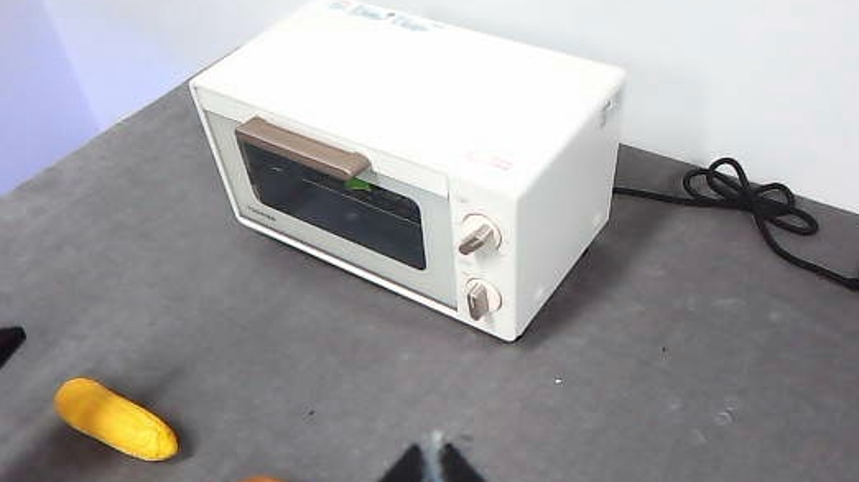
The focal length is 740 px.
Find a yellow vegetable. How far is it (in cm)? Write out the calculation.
Pixel: (94, 410)
Endpoints: (105, 443), (127, 399)
Size in the image = sqrt((127 - 105)^2 + (443 - 399)^2) = 49 px
Real size ≈ 4.1 cm
Depth = focal length * real size / size in the image = 740 * 4.1 / 49 = 61.9 cm
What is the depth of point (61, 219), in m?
0.89
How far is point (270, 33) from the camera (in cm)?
75.0
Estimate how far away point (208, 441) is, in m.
0.67
